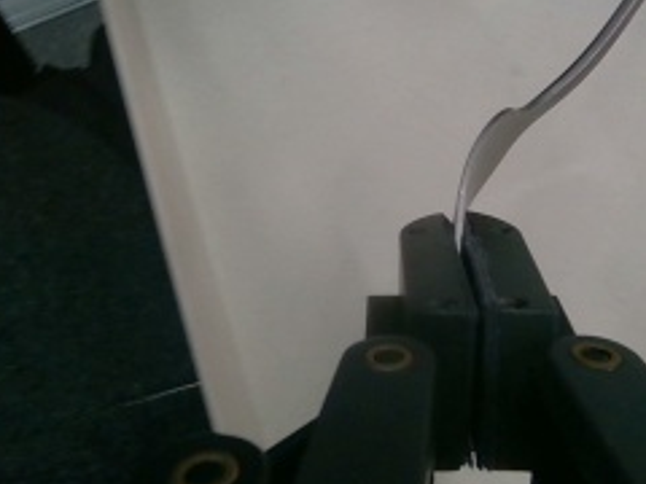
need distance pixel column 211, row 49 to pixel column 82, row 434
Give it in centimetres. Roughly is fine. Format: JSON
Answer:
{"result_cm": 14}
What's the additional depth of pixel column 211, row 49 compared with pixel column 464, row 232? Give it in centimetres. Roughly is fine. Format: JSON
Answer:
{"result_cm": 13}
Please identify which of pixel column 388, row 393 and pixel column 391, row 114 is nearest the camera. Format: JSON
Answer:
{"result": "pixel column 388, row 393"}
